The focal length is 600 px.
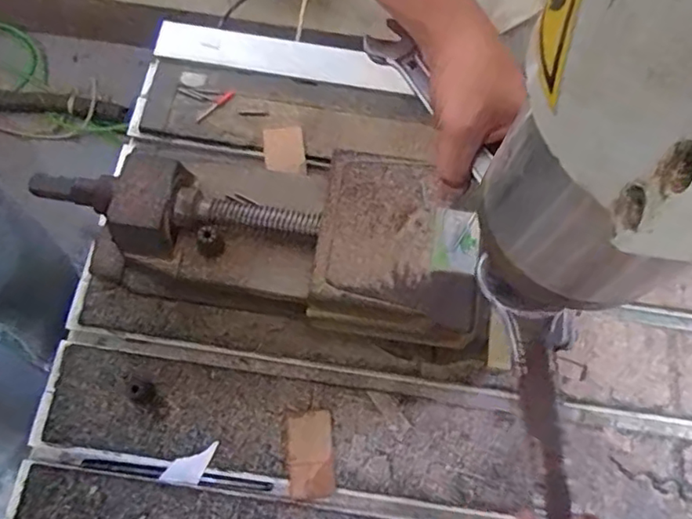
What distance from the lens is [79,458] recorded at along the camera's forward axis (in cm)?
49.4

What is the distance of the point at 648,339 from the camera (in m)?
0.547

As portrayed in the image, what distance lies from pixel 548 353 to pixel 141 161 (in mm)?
331

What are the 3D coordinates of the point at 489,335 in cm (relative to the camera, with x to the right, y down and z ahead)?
(10.1, 5.4, 42.1)

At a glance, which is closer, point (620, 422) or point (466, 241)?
point (466, 241)

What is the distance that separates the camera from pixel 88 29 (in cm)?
154.6

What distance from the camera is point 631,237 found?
176 millimetres

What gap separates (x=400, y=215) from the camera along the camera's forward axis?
1.510ft

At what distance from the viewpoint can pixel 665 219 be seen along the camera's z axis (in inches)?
6.37

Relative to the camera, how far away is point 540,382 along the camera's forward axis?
337 mm

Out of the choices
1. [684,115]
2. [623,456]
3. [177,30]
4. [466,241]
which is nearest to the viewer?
[684,115]

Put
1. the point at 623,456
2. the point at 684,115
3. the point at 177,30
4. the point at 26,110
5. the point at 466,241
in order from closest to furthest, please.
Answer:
the point at 684,115, the point at 466,241, the point at 623,456, the point at 177,30, the point at 26,110

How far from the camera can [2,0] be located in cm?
150.4

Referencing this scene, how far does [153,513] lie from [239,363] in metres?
0.138

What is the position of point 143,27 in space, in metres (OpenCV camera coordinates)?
(-0.514, -0.590, 1.515)

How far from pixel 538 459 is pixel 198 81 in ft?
1.596

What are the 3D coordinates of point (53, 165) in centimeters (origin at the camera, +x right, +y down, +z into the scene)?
(-71.8, -23.2, 146.2)

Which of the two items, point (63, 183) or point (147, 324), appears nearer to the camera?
point (63, 183)

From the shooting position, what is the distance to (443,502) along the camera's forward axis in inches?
19.50

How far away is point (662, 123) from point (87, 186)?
1.399 ft

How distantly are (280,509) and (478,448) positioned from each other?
0.566 feet

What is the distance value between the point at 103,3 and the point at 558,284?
154.8 cm

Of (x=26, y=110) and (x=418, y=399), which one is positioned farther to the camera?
(x=26, y=110)
